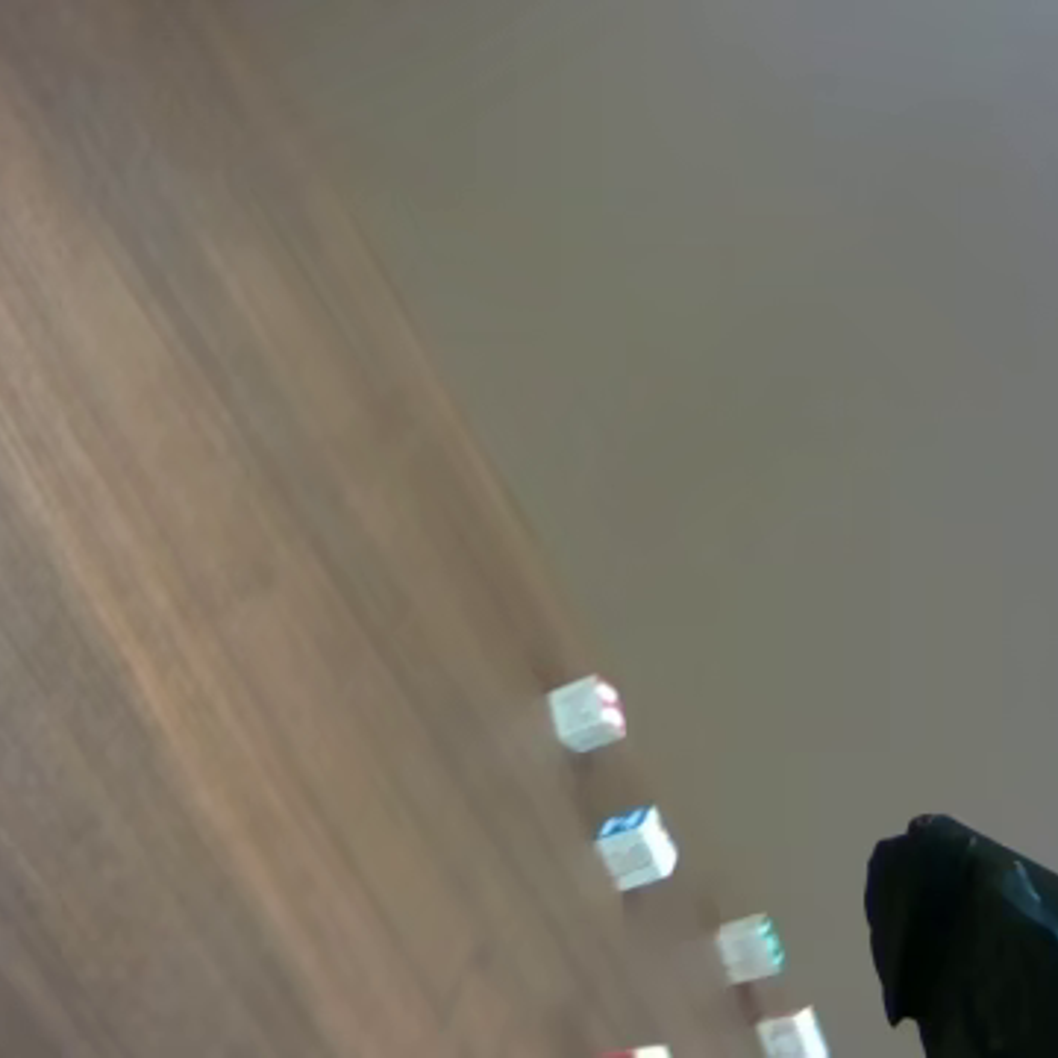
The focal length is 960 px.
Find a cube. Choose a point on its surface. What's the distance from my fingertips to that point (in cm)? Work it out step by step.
Where the fingertips would meet: at (434, 869), depth ~ 9.5 cm
Cube: at (630, 839), depth ~ 49.6 cm
Ahead = object depth - fingertip depth = 49.6 - 9.5 = 40.1 cm
Right of the fingertips ~ 9.8 cm
Down from the fingertips ~ 12.6 cm
Straight-line distance = sqrt(ahead**2 + right**2 + down**2) = sqrt(40.1**2 + 9.8**2 + 12.6**2) = 43.2 cm
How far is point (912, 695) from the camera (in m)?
0.57
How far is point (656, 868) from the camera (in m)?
0.49
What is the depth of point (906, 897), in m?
0.09
